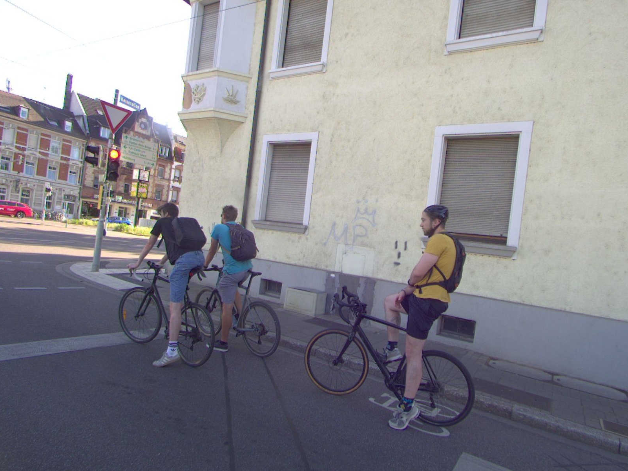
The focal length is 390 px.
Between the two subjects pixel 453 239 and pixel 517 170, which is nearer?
pixel 453 239

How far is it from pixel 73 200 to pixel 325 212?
5862 cm

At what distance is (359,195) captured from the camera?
7525mm

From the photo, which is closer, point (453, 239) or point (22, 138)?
point (453, 239)

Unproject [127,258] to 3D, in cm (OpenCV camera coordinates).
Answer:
(-721, 87, 1532)

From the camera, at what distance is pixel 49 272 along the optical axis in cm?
960

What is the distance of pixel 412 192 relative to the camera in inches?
274

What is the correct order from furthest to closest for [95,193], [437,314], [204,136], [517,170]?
1. [95,193]
2. [204,136]
3. [517,170]
4. [437,314]

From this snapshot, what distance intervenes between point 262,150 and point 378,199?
3.16 meters

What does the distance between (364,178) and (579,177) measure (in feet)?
11.6

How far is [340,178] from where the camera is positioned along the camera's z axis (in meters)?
7.80

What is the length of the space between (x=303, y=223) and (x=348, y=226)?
1.20 meters

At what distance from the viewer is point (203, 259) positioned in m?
4.51

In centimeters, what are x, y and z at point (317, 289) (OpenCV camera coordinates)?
(8, 105, 783)

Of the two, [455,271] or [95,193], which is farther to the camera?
[95,193]

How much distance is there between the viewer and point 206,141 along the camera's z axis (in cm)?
997

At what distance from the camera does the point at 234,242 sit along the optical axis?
5054mm

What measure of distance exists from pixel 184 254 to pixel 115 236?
2616 cm

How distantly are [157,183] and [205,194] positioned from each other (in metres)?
60.8

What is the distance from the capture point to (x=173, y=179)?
68160mm

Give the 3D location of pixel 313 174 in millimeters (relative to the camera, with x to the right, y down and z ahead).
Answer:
(-7, -1235, 8185)

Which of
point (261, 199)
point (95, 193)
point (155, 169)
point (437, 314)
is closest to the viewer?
point (437, 314)

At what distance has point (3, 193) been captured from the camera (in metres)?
49.8
